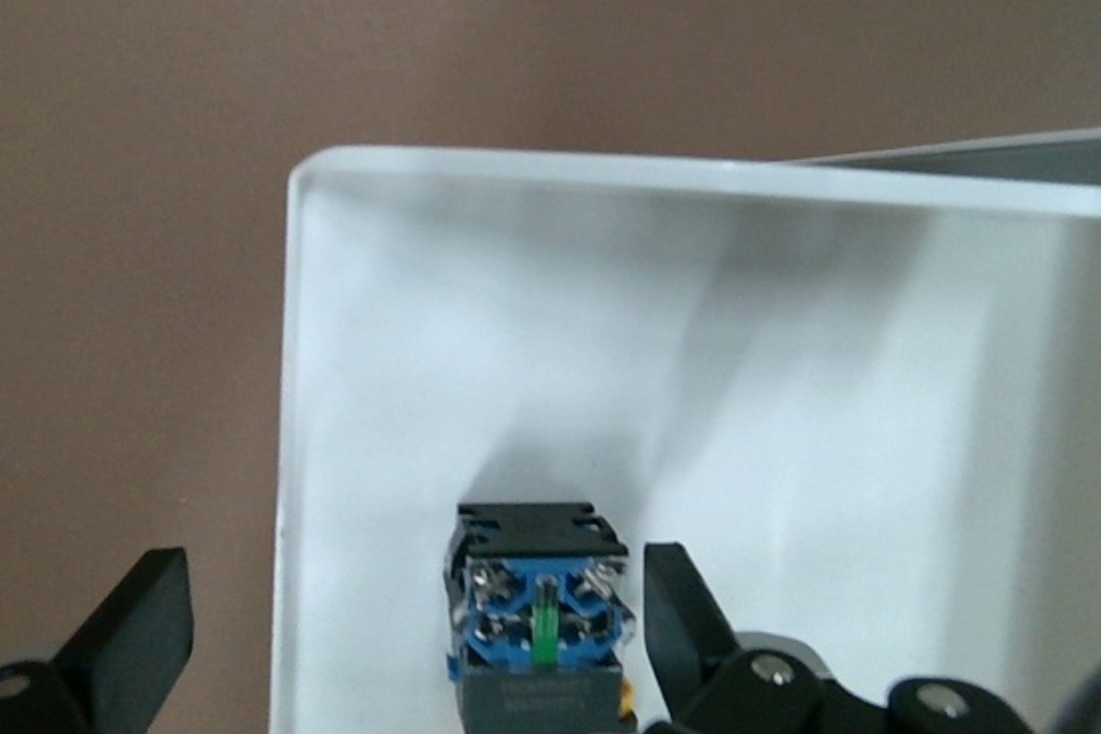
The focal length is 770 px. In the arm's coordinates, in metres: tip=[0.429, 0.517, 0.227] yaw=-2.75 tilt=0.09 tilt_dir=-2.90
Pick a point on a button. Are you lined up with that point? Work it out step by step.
Button: at (539, 643)
Going straight down, the gripper lands at: (414, 534)
Offset right in the image: about 0.024 m
Offset up in the image: about -0.013 m
Image right, in the arm's axes = (cos(yaw), sin(yaw)) = (cos(-2.75), sin(-2.75)) = (-0.924, -0.382)
Image up, in the arm's axes = (-sin(yaw), cos(yaw)) = (0.382, -0.924)
Move = offset right * image right + offset up * image up = 0.024 * (-0.924, -0.382) + (-0.013) * (0.382, -0.924) = (-0.027, 0.003) m
Target = tip + move = (0.429, 0.517) + (-0.027, 0.003) = (0.402, 0.520) m
Length of the move = sqrt((-0.027)^2 + 0.003^2) = 0.027 m
Lined up (within 0.02 m)? 0.027 >= 0.02, so no
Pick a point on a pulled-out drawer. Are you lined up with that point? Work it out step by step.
Pulled-out drawer: at (423, 314)
Going straight down, the gripper lands at: (414, 534)
Offset right in the image: about 0.003 m
Offset up in the image: about 0.051 m
Image right, in the arm's axes = (cos(yaw), sin(yaw)) = (cos(-2.75), sin(-2.75)) = (-0.924, -0.382)
Image up, in the arm's axes = (-sin(yaw), cos(yaw)) = (0.382, -0.924)
Move = offset right * image right + offset up * image up = 0.003 * (-0.924, -0.382) + 0.051 * (0.382, -0.924) = (0.017, -0.048) m
Target = tip + move = (0.429, 0.517) + (0.017, -0.048) = (0.446, 0.469) m
Length of the move = sqrt(0.017^2 + (-0.048)^2) = 0.051 m
Lined up (within 0.02 m)? 0.051 >= 0.02, so no
